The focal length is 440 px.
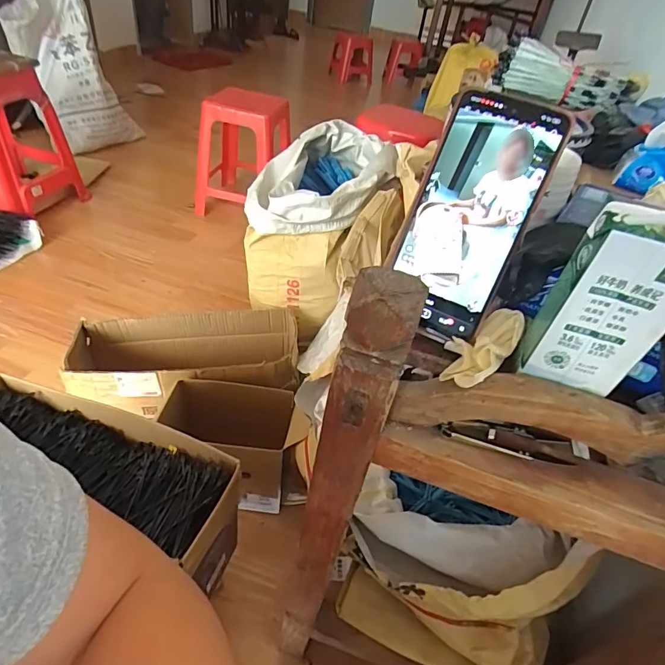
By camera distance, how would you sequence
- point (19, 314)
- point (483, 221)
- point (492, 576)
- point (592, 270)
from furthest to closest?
point (19, 314) → point (492, 576) → point (483, 221) → point (592, 270)

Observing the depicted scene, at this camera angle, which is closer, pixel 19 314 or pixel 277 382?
pixel 277 382

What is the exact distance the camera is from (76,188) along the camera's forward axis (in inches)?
79.88

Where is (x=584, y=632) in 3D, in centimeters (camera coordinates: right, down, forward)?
(36.2, 43.1, 63.7)

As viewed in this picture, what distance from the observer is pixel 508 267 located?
30.6cm

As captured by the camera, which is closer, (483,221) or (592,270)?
(592,270)

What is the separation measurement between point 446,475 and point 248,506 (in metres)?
0.734

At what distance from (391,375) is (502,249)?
116mm

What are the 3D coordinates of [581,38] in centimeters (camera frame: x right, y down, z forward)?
(75.7, -89.3, 134.8)

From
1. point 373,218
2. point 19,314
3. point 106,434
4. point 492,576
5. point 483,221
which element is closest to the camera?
point 483,221

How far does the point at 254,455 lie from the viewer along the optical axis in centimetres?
80.4

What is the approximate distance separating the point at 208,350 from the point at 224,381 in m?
0.260

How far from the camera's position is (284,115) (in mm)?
1984

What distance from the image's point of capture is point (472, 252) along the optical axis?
0.311 meters

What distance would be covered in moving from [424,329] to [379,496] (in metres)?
0.284

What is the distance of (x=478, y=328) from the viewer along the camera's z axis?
0.315m

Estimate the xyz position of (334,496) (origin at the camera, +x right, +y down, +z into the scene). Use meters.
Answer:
(0.002, 0.146, 0.395)

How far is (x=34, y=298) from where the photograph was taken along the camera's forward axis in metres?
1.462

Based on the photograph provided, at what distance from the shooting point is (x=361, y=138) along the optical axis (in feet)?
4.002

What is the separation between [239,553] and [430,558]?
547mm

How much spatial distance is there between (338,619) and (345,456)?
0.448 meters

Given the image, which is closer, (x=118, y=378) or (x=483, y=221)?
(x=483, y=221)

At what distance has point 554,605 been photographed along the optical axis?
50.8 cm
